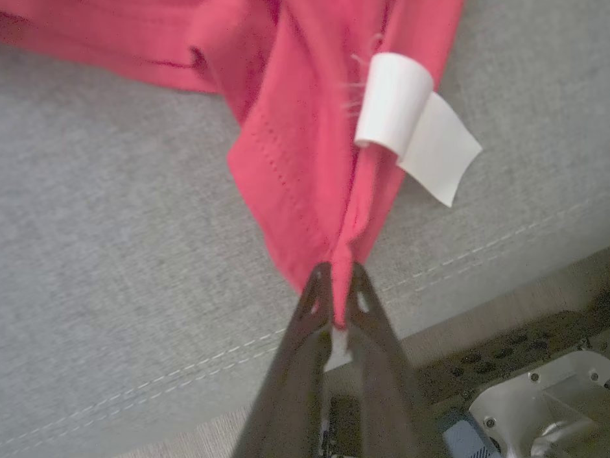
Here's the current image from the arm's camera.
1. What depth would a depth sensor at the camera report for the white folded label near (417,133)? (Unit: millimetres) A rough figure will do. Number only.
104
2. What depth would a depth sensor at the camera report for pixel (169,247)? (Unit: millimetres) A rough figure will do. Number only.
122
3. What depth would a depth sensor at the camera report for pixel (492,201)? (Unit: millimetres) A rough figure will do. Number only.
119
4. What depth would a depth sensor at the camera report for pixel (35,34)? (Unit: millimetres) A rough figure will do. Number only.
110
